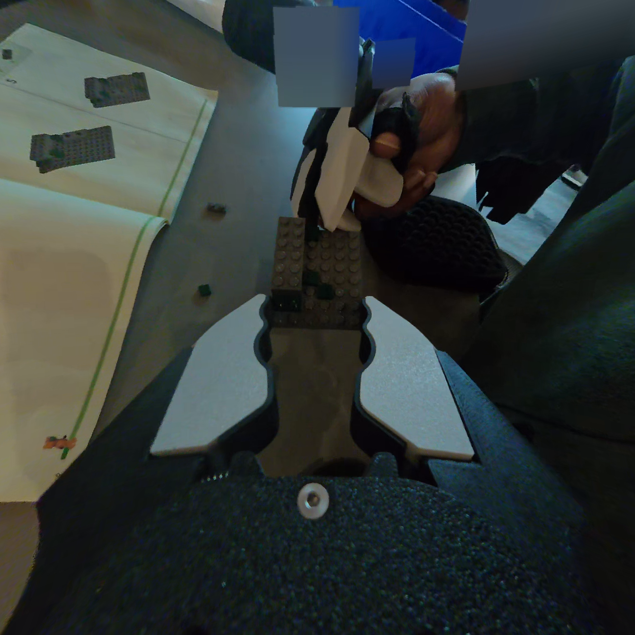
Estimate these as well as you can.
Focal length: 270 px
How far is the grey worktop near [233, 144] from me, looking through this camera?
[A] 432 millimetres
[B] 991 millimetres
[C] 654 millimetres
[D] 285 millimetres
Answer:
D
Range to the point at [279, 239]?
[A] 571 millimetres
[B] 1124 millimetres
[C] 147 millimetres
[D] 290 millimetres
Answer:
C
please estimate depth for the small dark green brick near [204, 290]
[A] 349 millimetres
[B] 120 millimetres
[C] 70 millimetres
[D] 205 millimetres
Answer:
D
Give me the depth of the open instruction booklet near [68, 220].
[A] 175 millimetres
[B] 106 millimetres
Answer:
A
